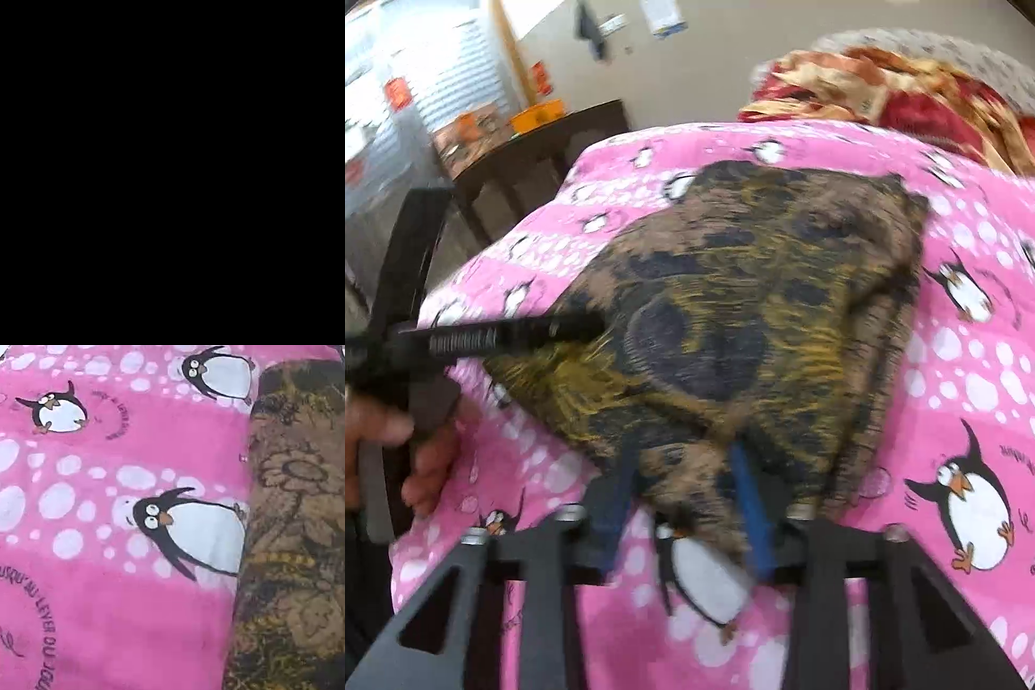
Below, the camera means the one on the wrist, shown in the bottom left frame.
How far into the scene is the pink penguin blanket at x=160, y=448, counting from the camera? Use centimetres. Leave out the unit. 19.8
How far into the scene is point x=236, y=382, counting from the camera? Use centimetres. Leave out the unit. 24.5
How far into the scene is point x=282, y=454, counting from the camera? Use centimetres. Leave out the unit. 15.4
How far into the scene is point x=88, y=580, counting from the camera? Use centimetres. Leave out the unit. 13.4
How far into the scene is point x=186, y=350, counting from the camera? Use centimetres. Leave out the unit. 25.2
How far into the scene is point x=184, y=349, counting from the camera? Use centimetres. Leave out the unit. 25.2
